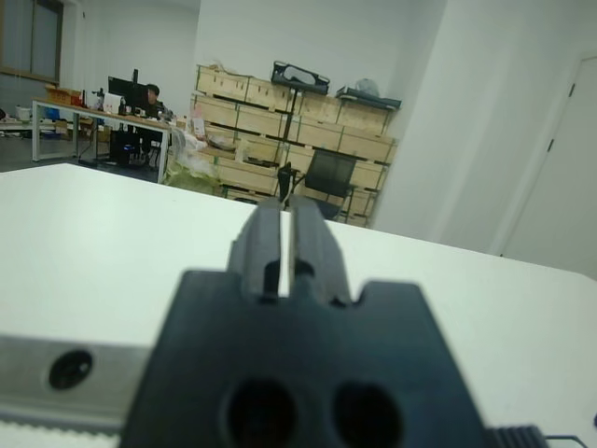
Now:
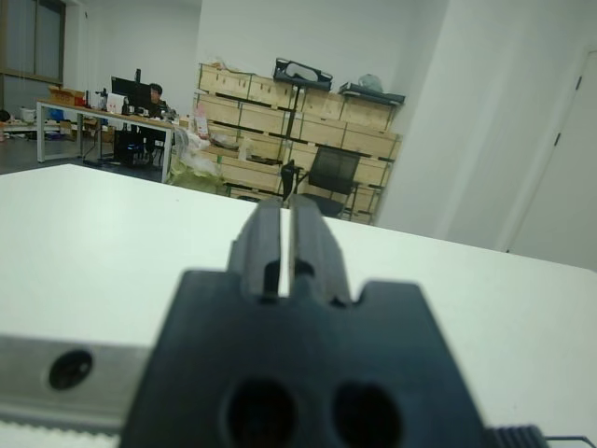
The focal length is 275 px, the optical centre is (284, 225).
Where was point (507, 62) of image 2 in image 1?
[502, 68]
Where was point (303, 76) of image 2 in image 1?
[301, 79]
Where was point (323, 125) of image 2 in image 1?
[320, 128]
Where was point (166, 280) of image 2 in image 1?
[162, 280]
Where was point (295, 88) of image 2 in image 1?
[292, 91]
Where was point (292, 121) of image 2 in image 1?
[289, 124]
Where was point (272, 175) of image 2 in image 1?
[269, 177]
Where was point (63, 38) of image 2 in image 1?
[61, 37]
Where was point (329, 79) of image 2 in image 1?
[326, 83]
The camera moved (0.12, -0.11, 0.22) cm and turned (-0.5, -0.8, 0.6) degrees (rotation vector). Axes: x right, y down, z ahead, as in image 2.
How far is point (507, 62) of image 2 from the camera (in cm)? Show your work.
In image 1: (502, 68)
Lens distortion: small
With the camera's turn undone = (502, 68) rotated by (0.5, 0.8, -0.6) degrees = (508, 61)
Shift in x = 508 - 507 = 1 px, too small to triangulate
Depth ≈ 203.9 cm
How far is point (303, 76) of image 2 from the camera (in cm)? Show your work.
In image 1: (301, 79)
Lens distortion: small
With the camera's turn undone = (301, 79) rotated by (0.5, 0.8, -0.6) degrees = (303, 76)
Shift in x = 303 - 303 = 0 px, too small to triangulate
Depth ≈ 263.7 cm
